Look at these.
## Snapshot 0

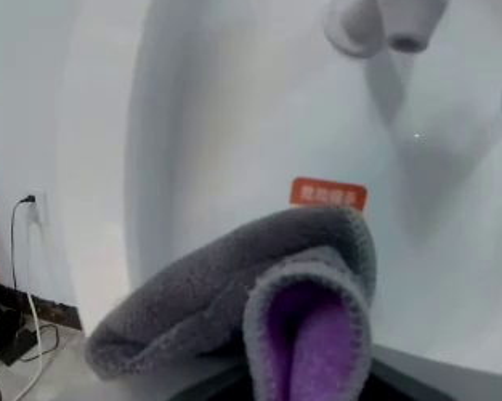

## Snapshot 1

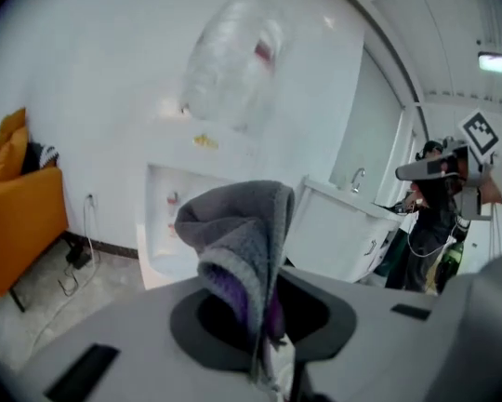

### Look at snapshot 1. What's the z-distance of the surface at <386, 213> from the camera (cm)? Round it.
57

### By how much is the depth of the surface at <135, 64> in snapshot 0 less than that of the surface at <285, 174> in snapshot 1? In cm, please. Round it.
45

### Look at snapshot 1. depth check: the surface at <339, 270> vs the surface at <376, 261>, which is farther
surface at <376, 261>

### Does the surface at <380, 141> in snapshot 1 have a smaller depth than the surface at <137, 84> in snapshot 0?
no

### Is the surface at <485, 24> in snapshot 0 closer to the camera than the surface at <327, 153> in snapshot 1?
yes

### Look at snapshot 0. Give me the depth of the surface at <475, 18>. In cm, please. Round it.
38

